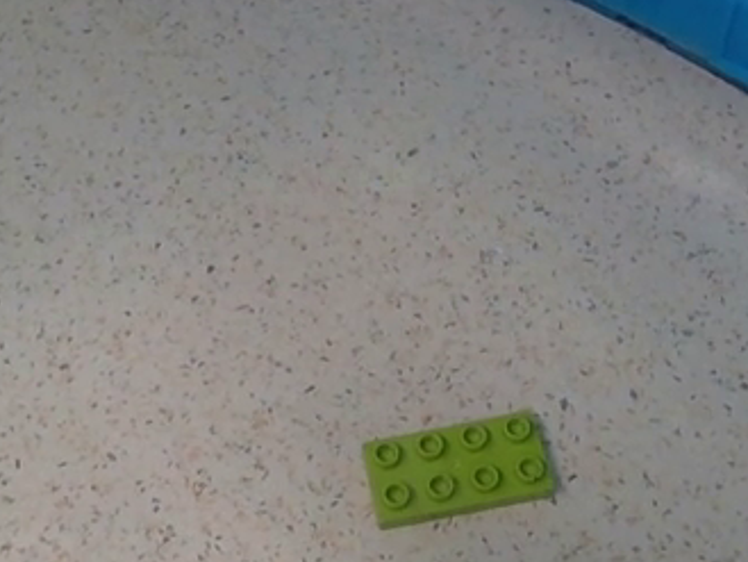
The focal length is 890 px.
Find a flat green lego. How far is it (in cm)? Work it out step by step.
Location: (460, 469)
Edge pixels: (371, 486), (550, 452)
Size in pixels = √((550 - 371)² + (486 - 452)²) = 182 px
True size ≈ 6.5 cm
Distance = focal length × true size / size in pixels = 890 × 6.5 / 182 = 31.8 cm
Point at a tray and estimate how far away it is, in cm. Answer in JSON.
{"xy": [726, 7], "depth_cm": 34.6}
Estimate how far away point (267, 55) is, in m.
0.432
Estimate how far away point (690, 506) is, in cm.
31.5
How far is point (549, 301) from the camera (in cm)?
35.7
